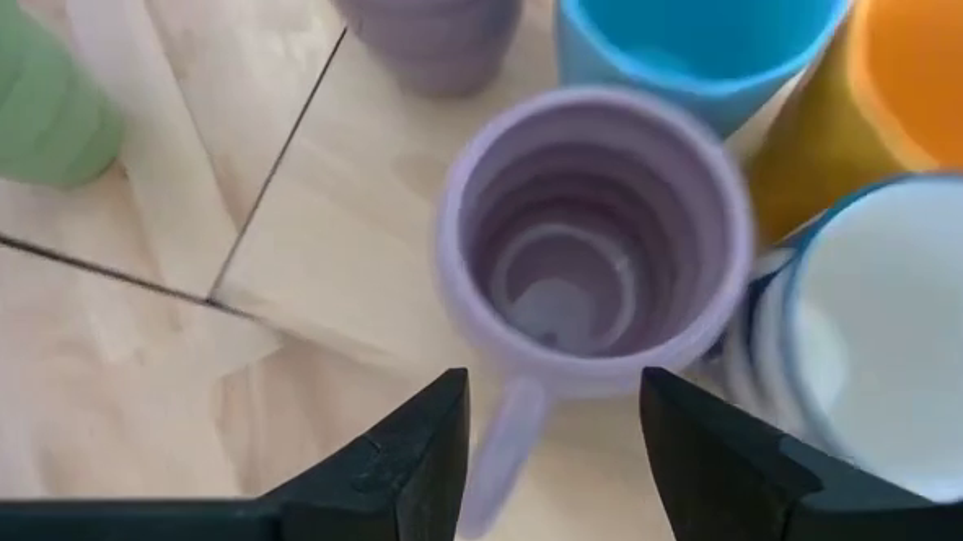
to point at the orange mug seen at (958,108) how must the gripper move in left right and up down
Give it in m. Number only. Positive means right and down. -> (+0.149, -0.053)
Move the jaws to point at the green mug seen at (56,116): how far each way? Give it in m. Number only. Count right and down as positive. -> (-0.237, -0.049)
Which side would I find the white mug seen at (875,352) on relative to my fingers, left or right? -> right
I need the approach-axis distance from the fingertips to the orange mug seen at (958,108). Give it in m. Number only. -> 0.104
